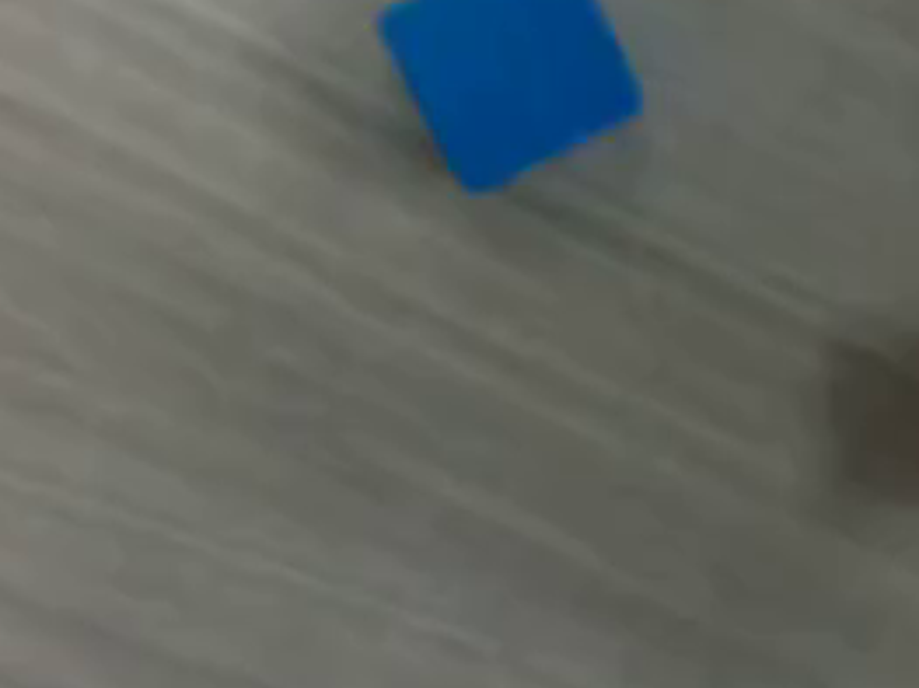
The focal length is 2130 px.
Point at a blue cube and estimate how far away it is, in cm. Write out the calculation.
Location: (504, 50)
Edge pixels: (420, 109), (601, 18)
Size in the image = sqrt((601 - 420)^2 + (109 - 18)^2) = 203 px
True size: about 2.5 cm
Distance = focal length * true size / size in the image = 2130 * 2.5 / 203 = 26.2 cm
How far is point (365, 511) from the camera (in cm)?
29.7
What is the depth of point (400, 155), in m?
0.29
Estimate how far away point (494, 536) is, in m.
0.30
